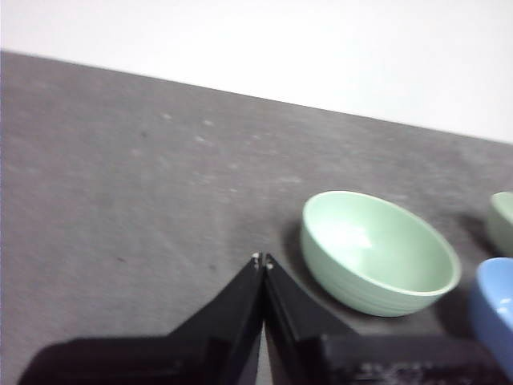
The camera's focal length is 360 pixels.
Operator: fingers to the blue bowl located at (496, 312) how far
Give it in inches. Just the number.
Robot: 9.3
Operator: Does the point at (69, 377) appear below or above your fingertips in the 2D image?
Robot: below
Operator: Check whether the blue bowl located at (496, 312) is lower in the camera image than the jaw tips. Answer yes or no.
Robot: yes
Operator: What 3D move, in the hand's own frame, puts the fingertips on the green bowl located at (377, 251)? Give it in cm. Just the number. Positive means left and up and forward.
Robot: -11.7, -11.5, 21.3
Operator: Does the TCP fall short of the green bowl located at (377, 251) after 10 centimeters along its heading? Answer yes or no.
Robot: yes
